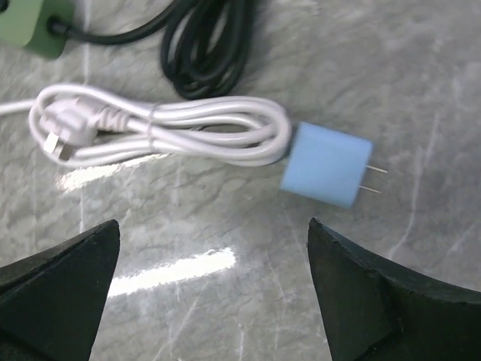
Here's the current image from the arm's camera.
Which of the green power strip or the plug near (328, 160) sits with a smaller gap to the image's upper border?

the green power strip

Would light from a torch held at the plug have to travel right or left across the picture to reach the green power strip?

left

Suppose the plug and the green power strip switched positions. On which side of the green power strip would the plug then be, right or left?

left

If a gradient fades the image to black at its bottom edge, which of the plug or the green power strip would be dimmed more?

the plug

